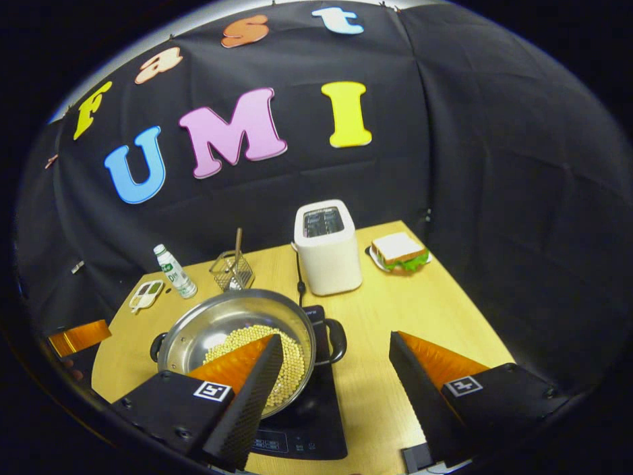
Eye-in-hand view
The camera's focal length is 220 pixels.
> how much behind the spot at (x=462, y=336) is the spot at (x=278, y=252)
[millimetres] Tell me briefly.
About 443 mm further away.
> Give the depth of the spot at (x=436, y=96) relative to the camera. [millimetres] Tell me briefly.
That's 617 mm.
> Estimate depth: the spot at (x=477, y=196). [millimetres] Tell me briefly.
That's 667 mm.
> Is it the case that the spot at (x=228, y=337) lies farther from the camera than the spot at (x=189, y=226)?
No
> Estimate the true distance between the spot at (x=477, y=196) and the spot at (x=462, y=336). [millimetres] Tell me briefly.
Around 664 mm.
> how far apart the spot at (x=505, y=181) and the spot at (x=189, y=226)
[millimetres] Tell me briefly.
roughly 1282 mm
